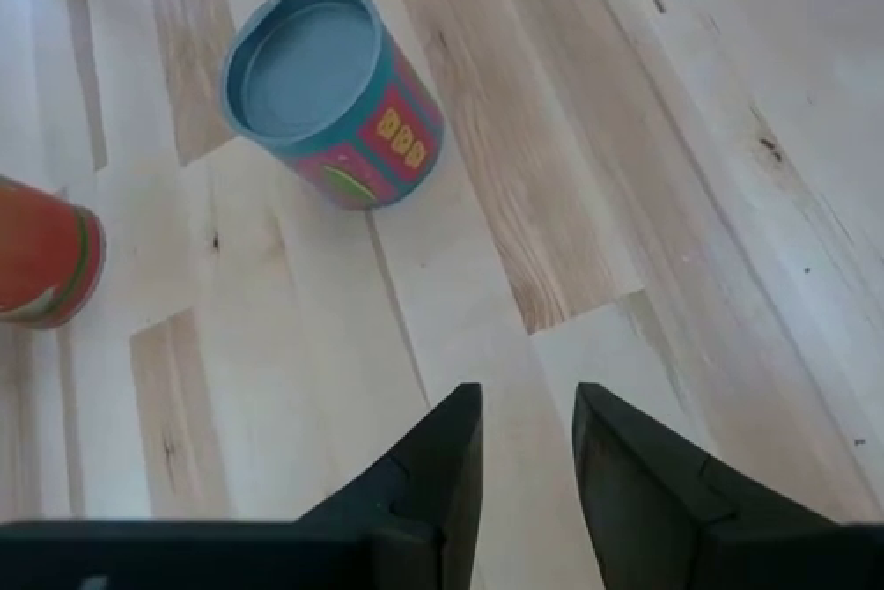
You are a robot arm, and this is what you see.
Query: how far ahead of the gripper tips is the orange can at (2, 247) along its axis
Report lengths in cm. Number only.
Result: 13.9
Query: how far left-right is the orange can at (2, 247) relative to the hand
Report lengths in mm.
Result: left by 210
